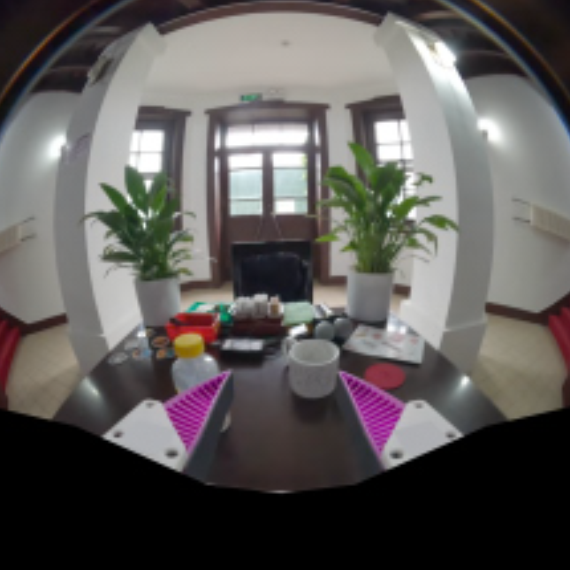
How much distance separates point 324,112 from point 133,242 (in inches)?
140.43

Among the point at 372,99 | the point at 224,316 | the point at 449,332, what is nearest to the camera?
the point at 224,316

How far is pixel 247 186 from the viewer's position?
11.576 ft

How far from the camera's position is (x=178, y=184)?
10.013 ft

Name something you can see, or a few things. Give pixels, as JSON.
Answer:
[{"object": "windows", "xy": [271, 173]}]

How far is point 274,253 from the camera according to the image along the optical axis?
123.1cm

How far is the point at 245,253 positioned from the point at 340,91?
11.480ft

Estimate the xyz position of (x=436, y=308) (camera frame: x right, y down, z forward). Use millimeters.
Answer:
(903, 144, 1167)

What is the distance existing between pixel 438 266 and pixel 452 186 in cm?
47.0

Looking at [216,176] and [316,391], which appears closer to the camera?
[316,391]

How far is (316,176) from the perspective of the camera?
3341 millimetres

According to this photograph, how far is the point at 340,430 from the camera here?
11.95 inches

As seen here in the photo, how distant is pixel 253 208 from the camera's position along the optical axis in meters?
3.627

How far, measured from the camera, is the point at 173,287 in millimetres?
674

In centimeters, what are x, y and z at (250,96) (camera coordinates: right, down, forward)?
(-53.2, -296.8, 271.1)

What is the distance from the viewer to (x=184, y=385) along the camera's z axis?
258 mm

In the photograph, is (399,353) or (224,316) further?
(224,316)

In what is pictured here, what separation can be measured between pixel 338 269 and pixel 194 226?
2.324 m
